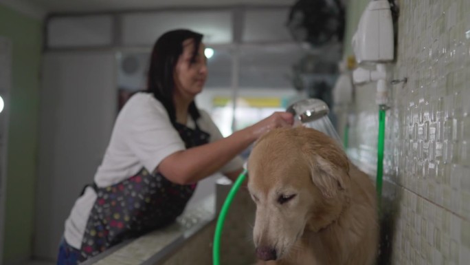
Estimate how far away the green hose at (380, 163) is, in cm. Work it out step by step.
Edge pixels: (382, 105), (378, 209)
Real span ~ 23.1 cm
Apparent span = sqrt((382 - 378)**2 + (209 - 105)**2) = 104 px
Focal length ~ 370 px
Depth = focal length * real span / apparent span = 370 * 23.1 / 104 = 82.2 cm
